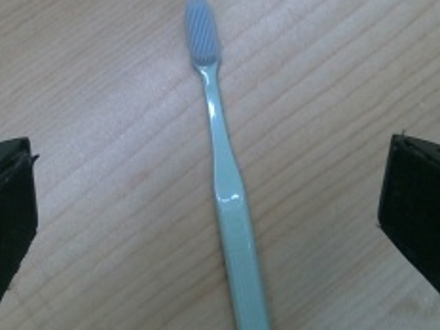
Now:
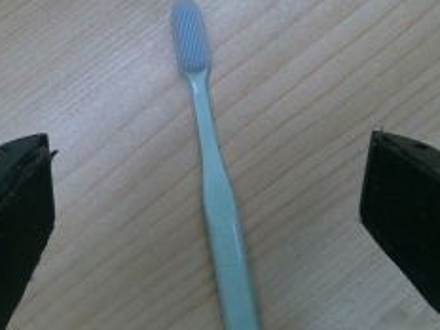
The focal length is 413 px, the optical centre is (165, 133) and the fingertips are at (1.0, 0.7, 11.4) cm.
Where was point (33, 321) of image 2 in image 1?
[47, 305]
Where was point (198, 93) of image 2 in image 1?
[209, 85]
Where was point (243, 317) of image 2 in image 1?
[253, 307]
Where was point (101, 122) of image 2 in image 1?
[118, 112]
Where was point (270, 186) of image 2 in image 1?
[279, 175]
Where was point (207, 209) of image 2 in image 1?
[217, 197]
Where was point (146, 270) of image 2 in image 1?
[158, 256]
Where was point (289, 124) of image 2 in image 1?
[297, 114]
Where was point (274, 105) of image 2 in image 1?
[282, 96]
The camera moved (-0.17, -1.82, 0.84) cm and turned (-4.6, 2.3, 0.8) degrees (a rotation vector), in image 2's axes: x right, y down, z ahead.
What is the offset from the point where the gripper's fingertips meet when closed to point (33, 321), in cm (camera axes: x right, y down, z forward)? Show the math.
Same point in image 1: (47, 305)
Lens distortion: small
Corrected for the turn = (47, 305) rotated by (4.6, -2.3, -0.8) degrees = (35, 271)
Shift in y = 271 - 321 = -50 px
Pixels from centre = 271 - 133 = 138 px
Depth = (focal length * move down - pixels from centre * move ahead) / shift = (413 * (-1.82) - 138 * 0.84) / (-50) = (-751.66 - 115.92) / (-50) = -867.58 / (-50) = 17.4 cm
Right of the camera = (x - centre x) * depth / focal length = (33 - 165) * 17.4 / 413 = -5.6 cm
Down from the camera = (y - centre y) * depth / focal length = (321 - 133) * 17.4 / 413 = 7.9 cm
Offset = (right, down, depth) - fingertips = (-5.6, 7.9, 17.4) - (1.0, 0.7, 11.4) = (-6.6, 7.2, 6.0) cm
Would the fingertips close on that exact spot? no
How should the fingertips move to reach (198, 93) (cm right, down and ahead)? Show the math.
Same point in image 1: (209, 85)
Lens distortion: small
Corrected for the turn = (209, 85) rotated by (4.6, -2.3, -0.8) degrees = (192, 51)
Shift in y = 51 - 93 = -42 px
Pixels from centre = 51 - 133 = -82 px
Depth = (focal length * move down - pixels from centre * move ahead) / shift = (413 * (-1.82) - (-82) * 0.84) / (-42) = (-751.66 - (-68.88)) / (-42) = -682.78 / (-42) = 16.3 cm
Right of the camera = (x - centre x) * depth / focal length = (198 - 165) * 16.3 / 413 = 1.3 cm
Down from the camera = (y - centre y) * depth / focal length = (93 - 133) * 16.3 / 413 = -1.6 cm
Offset = (right, down, depth) - fingertips = (1.3, -1.6, 16.3) - (1.0, 0.7, 11.4) = (0.3, -2.3, 4.9) cm
Would the fingertips close on that exact spot? no
